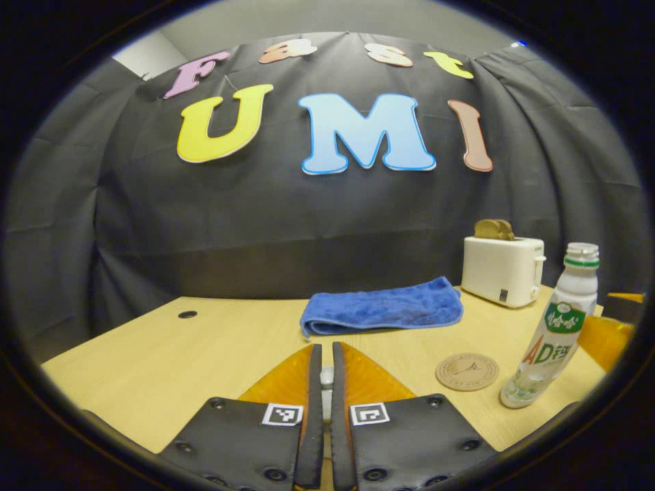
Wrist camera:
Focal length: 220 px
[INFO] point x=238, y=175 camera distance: 63 cm.
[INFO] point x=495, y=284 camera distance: 44 cm.
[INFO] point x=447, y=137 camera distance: 61 cm.
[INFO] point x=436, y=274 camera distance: 67 cm.
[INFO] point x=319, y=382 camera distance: 9 cm.
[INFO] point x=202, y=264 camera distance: 66 cm.
